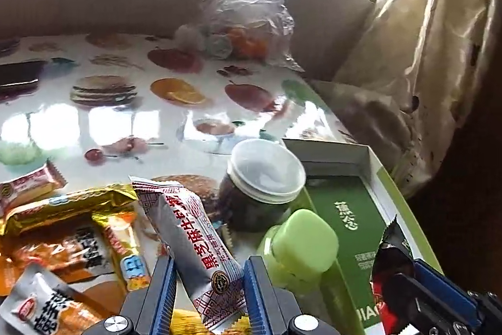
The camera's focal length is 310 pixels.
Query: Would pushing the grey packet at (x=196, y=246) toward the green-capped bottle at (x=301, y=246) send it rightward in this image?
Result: Yes
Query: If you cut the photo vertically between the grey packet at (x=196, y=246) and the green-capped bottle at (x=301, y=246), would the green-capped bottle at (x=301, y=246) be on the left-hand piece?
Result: No
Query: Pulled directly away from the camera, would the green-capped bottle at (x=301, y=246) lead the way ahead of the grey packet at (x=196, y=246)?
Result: Yes
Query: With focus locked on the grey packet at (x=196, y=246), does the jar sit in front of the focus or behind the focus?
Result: Behind the focus
